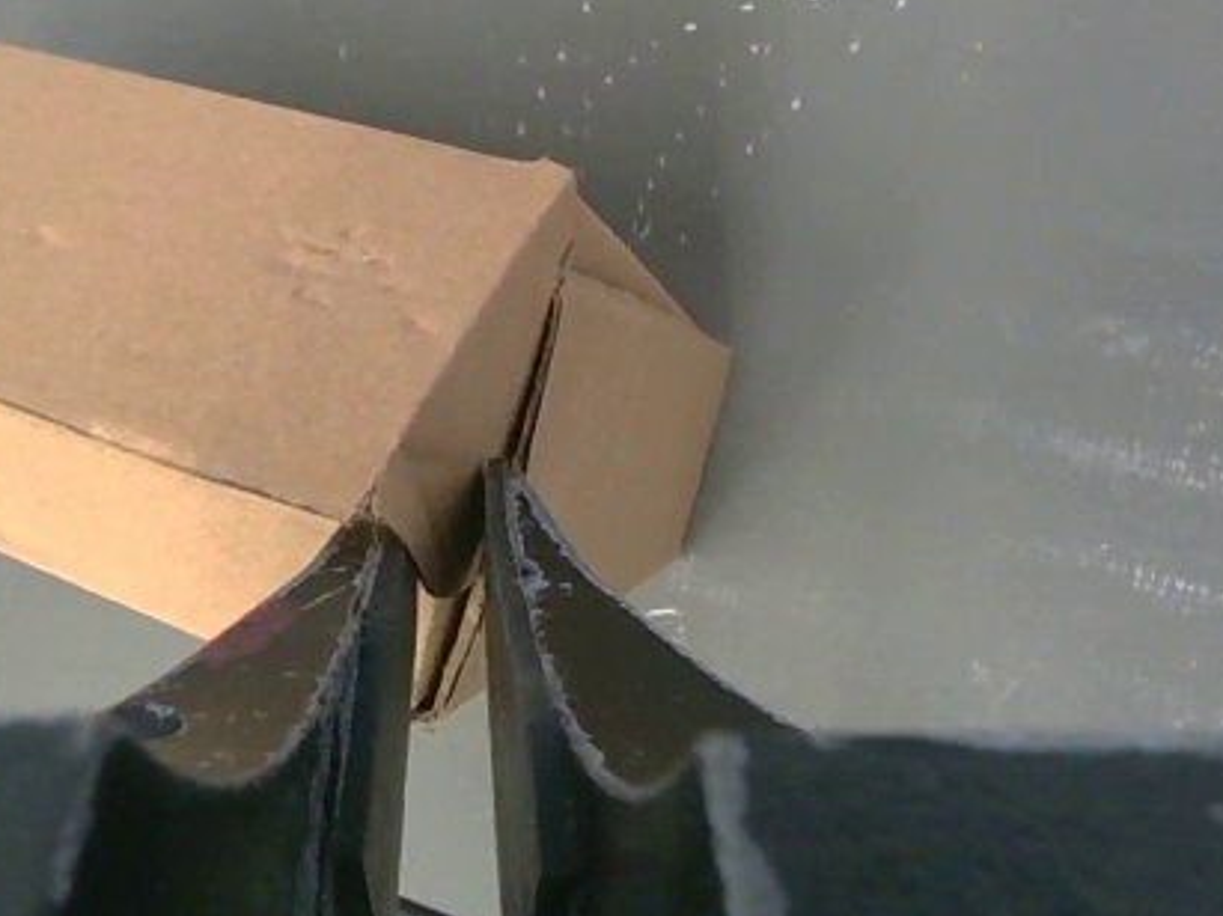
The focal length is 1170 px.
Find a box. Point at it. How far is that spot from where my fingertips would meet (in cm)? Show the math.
Where the fingertips would meet: pixel (452, 493), depth ≈ 14.9 cm
Box: pixel (120, 325), depth ≈ 14.6 cm
Ahead = object depth - fingertip depth = 14.6 - 14.9 = -0.3 cm
Right of the fingertips ≈ -4.2 cm
Down from the fingertips ≈ -2.1 cm
Distance = sqrt(ahead^2 + right^2 + down^2) = sqrt((-0.3)^2 + (-4.2)^2 + (-2.1)^2) = 4.7 cm
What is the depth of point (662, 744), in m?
0.070
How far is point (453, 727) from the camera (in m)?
0.349
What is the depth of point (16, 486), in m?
0.156
